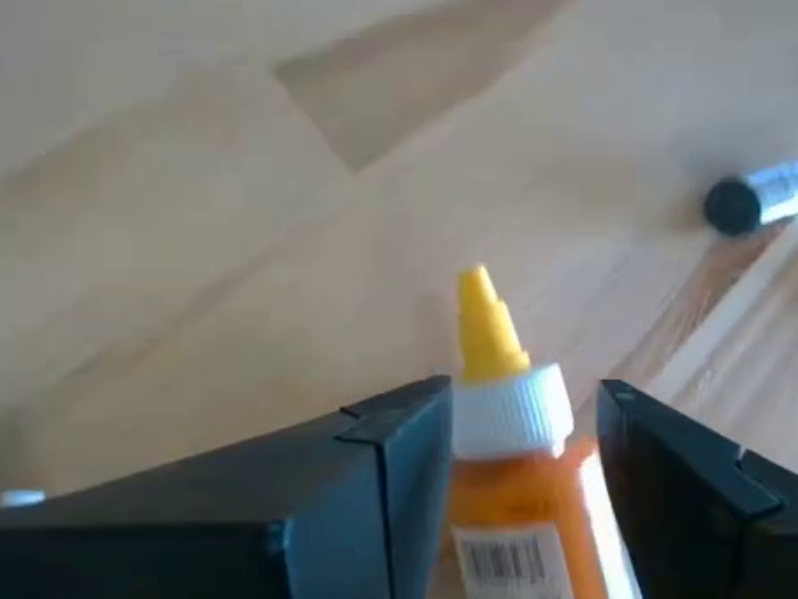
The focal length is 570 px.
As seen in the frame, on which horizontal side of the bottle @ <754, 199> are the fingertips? left
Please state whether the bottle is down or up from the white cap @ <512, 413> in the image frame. up
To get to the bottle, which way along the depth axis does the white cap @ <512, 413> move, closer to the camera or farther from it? farther
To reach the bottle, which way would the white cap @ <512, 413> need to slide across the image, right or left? right
